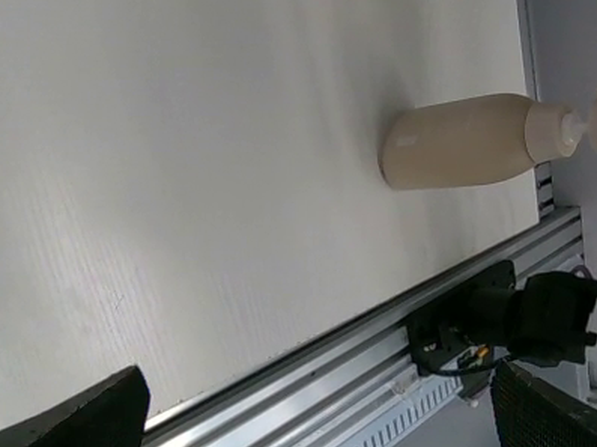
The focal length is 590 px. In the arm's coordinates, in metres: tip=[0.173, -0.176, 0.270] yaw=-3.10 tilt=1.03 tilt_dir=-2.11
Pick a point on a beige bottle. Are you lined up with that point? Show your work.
Beige bottle: pixel (487, 139)
Spot straight below the gripper: (18, 306)
Error right in the picture ≈ 0.329 m
Error up in the picture ≈ 0.119 m
Picture right, in the arm's axes = (cos(yaw), sin(yaw)) = (cos(-3.10), sin(-3.10)) = (-0.999, -0.042)
Picture up, in the arm's axes = (-sin(yaw), cos(yaw)) = (0.042, -0.999)
Move = error right · picture right + error up · picture up = 0.329 · (-0.999, -0.042) + 0.119 · (0.042, -0.999) = (-0.324, -0.133) m
New position = tip + move = (0.173, -0.176) + (-0.324, -0.133) = (-0.151, -0.309) m
Length of the move = √((-0.324)² + (-0.133)²) = 0.350 m
Lined up (within 0.02 m)? 0.350 ≥ 0.02, so no
